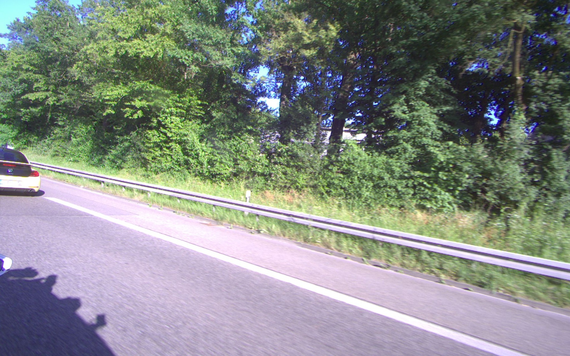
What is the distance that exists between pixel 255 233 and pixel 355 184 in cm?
477

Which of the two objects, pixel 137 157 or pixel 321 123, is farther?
pixel 137 157

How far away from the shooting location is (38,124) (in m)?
31.5

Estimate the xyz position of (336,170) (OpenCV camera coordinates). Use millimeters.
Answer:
(2073, -639, 12188)

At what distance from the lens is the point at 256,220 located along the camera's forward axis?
9.43m

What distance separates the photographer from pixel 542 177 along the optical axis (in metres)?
8.97

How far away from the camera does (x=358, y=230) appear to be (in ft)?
25.4

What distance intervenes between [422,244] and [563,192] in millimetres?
5433

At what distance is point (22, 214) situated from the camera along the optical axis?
706 cm

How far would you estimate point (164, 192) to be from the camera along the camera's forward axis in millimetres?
12020

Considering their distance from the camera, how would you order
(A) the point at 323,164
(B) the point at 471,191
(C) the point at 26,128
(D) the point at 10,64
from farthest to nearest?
(C) the point at 26,128
(D) the point at 10,64
(A) the point at 323,164
(B) the point at 471,191

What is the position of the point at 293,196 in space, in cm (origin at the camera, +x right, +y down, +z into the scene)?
(33, 44, 1289)

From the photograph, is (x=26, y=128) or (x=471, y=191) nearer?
(x=471, y=191)

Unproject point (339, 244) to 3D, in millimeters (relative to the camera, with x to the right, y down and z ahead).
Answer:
(1456, 1542, 7981)

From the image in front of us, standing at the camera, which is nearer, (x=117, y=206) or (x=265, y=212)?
(x=265, y=212)

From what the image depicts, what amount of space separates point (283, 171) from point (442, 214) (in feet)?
21.8

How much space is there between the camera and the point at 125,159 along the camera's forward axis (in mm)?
19329

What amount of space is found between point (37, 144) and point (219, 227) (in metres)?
29.3

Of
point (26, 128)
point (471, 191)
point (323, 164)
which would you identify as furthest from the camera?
point (26, 128)

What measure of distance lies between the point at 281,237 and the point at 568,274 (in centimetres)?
626

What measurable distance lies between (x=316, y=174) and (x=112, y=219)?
26.2ft

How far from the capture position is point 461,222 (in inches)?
358

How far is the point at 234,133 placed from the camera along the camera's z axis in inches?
615
